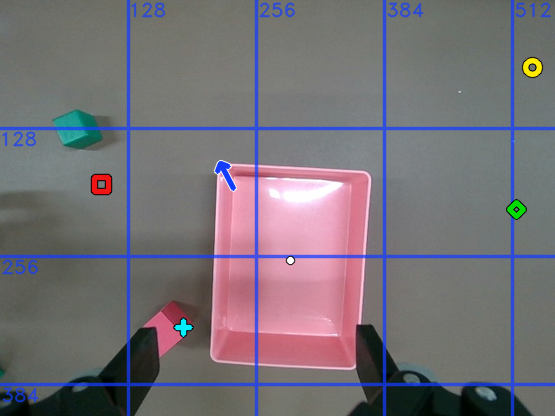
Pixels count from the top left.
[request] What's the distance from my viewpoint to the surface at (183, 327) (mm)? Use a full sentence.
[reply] The picture puts the surface at (183, 327) at a depth of 598 mm.
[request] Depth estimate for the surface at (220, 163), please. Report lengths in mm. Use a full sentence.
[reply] The camera is separated from the surface at (220, 163) by 618 mm.
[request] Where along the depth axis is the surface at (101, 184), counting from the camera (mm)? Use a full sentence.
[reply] The surface at (101, 184) sits 625 mm from the camera.
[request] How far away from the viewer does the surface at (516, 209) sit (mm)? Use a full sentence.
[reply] In this image, the depth of the surface at (516, 209) is roughly 610 mm.
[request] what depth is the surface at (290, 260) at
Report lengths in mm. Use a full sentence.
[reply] The distance from the camera to the surface at (290, 260) comes out to 624 mm.
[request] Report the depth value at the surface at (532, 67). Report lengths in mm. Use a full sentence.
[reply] The range from the camera to the surface at (532, 67) is 595 mm.
